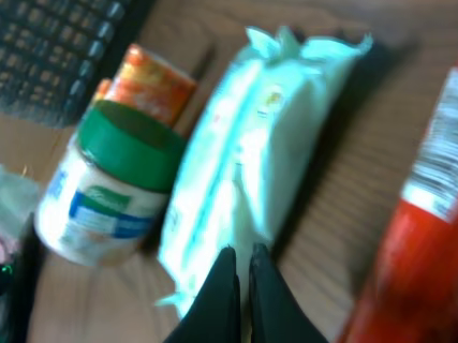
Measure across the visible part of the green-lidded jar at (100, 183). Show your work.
True size ~ 6.2 cm
Opposite edges: (61, 163), (160, 213)
Size in the image = sqrt((160 - 61)**2 + (213 - 163)**2) = 111 px
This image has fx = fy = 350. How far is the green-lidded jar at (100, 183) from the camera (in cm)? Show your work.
Distance from the camera = focal length * true size / size in the image = 350 * 6.2 / 111 = 19.5 cm
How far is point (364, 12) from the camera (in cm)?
14.5
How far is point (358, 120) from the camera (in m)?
0.124
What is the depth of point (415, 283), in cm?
7.2
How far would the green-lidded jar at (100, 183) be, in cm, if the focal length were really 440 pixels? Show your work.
Distance from the camera = focal length * true size / size in the image = 440 * 6.2 / 111 = 24.6 cm
